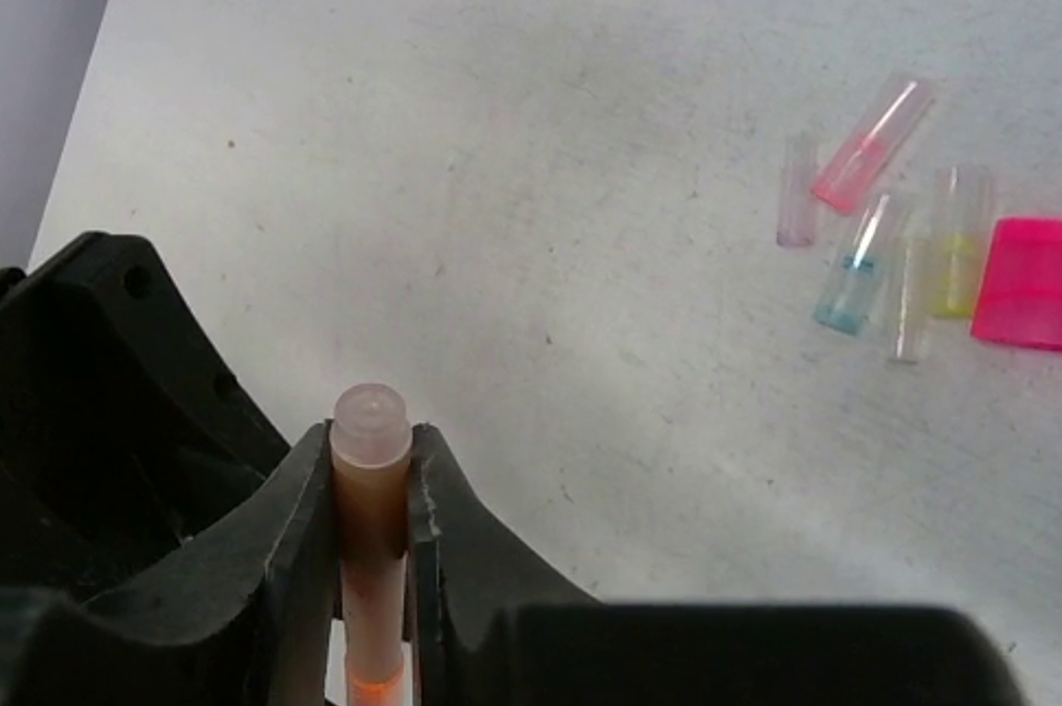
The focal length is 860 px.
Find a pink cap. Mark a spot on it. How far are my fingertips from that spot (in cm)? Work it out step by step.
Where the fingertips would meet: at (376, 448), depth: about 14.9 cm
Pink cap: at (1049, 283), depth: about 20.2 cm
Ahead = object depth - fingertip depth = 20.2 - 14.9 = 5.3 cm
Right of the fingertips: about 15.8 cm
Down from the fingertips: about -3.3 cm
Distance = sqrt(ahead^2 + right^2 + down^2) = sqrt(5.3^2 + 15.8^2 + (-3.3)^2) = 17.0 cm
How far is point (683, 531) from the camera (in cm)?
27.5
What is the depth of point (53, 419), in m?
0.186
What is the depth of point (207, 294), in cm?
50.6
